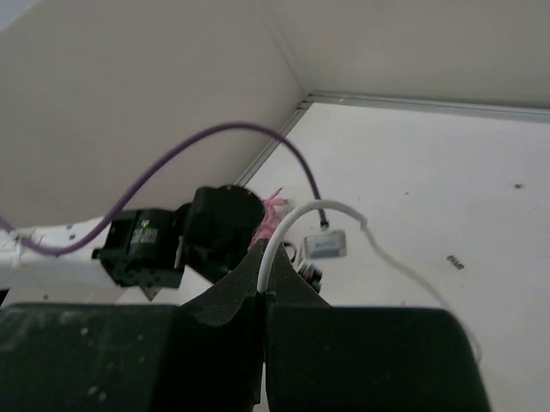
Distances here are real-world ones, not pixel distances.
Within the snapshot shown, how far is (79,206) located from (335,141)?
605 millimetres

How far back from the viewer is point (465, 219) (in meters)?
0.55

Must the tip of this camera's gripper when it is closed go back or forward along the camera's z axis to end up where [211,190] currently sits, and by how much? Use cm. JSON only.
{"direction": "forward", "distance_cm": 17.7}

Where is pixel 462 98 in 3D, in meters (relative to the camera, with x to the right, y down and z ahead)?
(0.384, -0.224, 0.712)

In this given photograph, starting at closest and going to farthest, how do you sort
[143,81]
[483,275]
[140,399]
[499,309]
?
[140,399], [499,309], [483,275], [143,81]

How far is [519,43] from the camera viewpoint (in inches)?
21.68

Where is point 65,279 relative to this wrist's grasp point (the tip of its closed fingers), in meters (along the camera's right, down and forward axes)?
(-0.221, 0.060, 0.200)

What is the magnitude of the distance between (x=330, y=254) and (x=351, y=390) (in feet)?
1.04

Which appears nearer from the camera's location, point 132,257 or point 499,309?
point 132,257

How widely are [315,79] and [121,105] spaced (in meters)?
0.54

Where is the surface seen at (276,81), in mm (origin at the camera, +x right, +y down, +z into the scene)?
(-18, -354, 973)

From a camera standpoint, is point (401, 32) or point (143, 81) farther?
point (143, 81)

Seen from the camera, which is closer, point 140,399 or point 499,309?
point 140,399

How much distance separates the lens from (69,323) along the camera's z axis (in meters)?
0.03

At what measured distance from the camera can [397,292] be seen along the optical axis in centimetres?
53.7

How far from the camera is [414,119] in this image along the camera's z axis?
74.2cm

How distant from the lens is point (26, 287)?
1.170ft

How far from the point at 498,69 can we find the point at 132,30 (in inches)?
28.55

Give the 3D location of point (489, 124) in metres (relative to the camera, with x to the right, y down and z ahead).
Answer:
(0.398, -0.153, 0.642)

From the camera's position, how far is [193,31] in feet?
2.57

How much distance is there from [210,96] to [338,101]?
1.137ft

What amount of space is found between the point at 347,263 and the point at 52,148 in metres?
0.62

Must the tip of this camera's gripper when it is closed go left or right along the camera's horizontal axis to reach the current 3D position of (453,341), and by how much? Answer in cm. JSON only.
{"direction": "right", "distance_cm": 2.2}

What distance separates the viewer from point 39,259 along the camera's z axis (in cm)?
33.1

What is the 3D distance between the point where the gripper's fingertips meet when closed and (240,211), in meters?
0.18

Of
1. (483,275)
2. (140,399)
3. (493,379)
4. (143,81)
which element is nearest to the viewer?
(140,399)

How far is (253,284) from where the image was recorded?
93 millimetres
